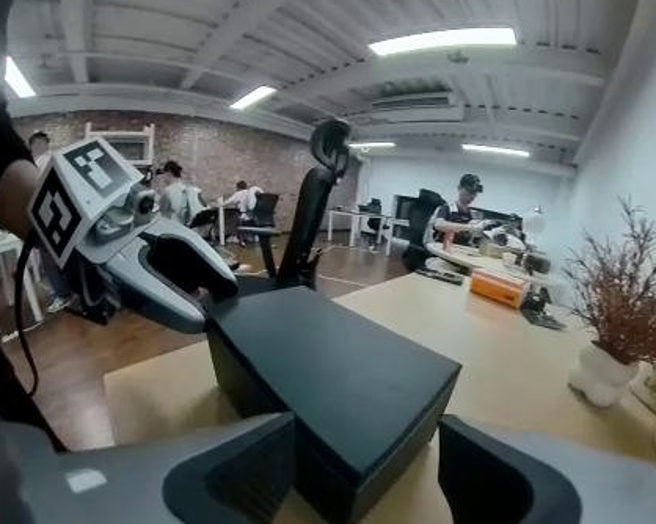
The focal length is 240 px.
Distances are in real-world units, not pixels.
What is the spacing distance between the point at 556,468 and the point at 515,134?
5458mm

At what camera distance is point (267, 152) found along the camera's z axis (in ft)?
16.762

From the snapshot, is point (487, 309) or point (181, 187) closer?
point (487, 309)

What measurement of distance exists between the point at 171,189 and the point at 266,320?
2.769m

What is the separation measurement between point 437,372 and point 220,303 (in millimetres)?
207

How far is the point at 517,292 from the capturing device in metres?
0.523

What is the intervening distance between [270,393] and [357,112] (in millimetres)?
5412

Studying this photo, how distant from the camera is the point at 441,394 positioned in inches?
5.11

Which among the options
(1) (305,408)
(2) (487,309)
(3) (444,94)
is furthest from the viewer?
(3) (444,94)

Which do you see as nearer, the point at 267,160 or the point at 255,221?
the point at 255,221

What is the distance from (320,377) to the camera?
142mm

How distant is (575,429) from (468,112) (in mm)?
4978

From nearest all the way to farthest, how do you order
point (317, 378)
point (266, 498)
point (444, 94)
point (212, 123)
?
point (266, 498), point (317, 378), point (444, 94), point (212, 123)

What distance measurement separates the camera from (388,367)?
0.502 feet

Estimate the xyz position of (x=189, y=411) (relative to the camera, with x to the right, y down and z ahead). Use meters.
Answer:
(-0.148, 0.144, 0.200)

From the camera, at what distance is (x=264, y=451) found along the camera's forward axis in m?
0.066

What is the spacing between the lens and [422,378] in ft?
0.465

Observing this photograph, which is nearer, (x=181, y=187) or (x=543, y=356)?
(x=543, y=356)

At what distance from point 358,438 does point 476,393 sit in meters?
0.239

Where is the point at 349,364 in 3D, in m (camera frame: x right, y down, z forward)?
(0.013, 0.072, 0.155)

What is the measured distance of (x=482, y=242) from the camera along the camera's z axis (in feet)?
5.166

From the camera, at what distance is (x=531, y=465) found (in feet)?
0.101

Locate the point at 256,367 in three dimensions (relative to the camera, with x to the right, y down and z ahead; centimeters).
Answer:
(-4.9, 6.8, 14.7)
